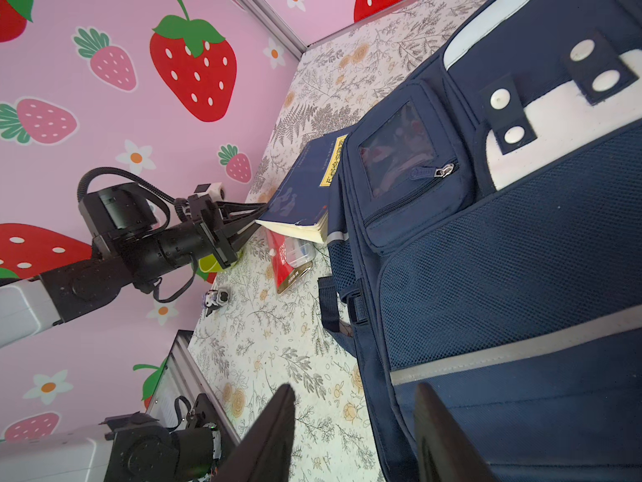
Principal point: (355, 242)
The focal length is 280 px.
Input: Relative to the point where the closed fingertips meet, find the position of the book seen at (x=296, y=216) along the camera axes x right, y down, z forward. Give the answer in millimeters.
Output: (-80, -84, 299)
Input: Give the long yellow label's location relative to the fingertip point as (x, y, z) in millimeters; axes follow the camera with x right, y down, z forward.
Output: (-43, -132, 312)
